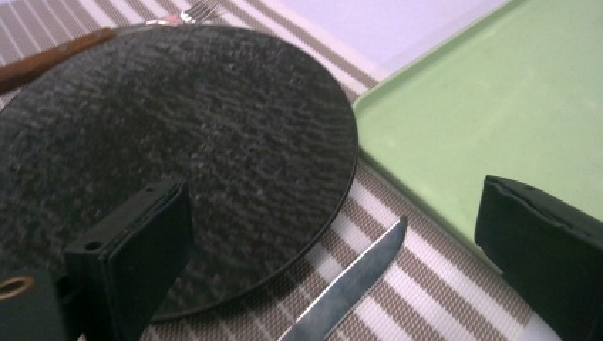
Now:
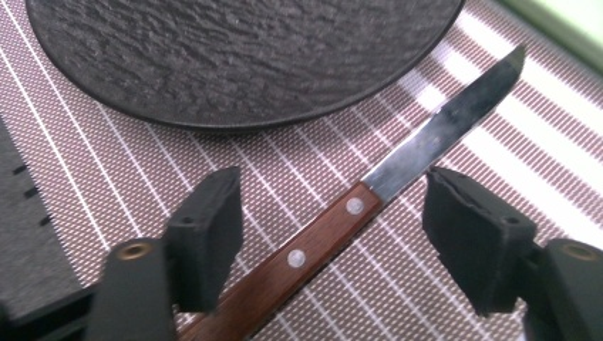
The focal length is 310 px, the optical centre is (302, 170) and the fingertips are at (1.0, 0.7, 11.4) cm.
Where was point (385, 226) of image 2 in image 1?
out of view
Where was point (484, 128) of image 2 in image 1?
[372, 297]
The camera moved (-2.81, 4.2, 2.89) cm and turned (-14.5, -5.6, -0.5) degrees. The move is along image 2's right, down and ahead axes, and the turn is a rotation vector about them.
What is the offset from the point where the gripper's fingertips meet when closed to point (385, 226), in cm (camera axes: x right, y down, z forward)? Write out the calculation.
Match in image 1: out of view, so can't triangulate
Depth ≈ 12.2 cm
Right of the camera = (x − centre x) × depth ÷ focal length = (385 − 302) × 12.2 ÷ 310 = 3.3 cm
Down from the camera = (y − centre y) × depth ÷ focal length = (226 − 170) × 12.2 ÷ 310 = 2.2 cm
Offset = (right, down, depth) − fingertips = (3.3, 2.2, 12.2) − (1.0, 0.7, 11.4) = (2.3, 1.5, 0.8) cm
Between the fingers? maybe
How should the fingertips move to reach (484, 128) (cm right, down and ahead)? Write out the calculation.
Match in image 1: (372, 297)
Lens distortion: small
Corrected for the turn = (372, 297) rotated by (14.5, 5.6, 0.5) degrees = (398, 215)
Disparity in y = 215 − 128 = 87 px
Pixels from centre = 215 − 170 = 45 px
Depth = (focal length × move down − pixels from centre × move ahead) ÷ disparity = (310 × 4.2 − 45 × 2.89) ÷ 87 = (1302 − 130.05) ÷ 87 = 1171.95 ÷ 87 = 13.5 cm
Right of the camera = (x − centre x) × depth ÷ focal length = (484 − 302) × 13.5 ÷ 310 = 7.9 cm
Down from the camera = (y − centre y) × depth ÷ focal length = (128 − 170) × 13.5 ÷ 310 = -1.8 cm
Offset = (right, down, depth) − fingertips = (7.9, -1.8, 13.5) − (1.0, 0.7, 11.4) = (6.9, -2.5, 2.1) cm
Between the fingers? no
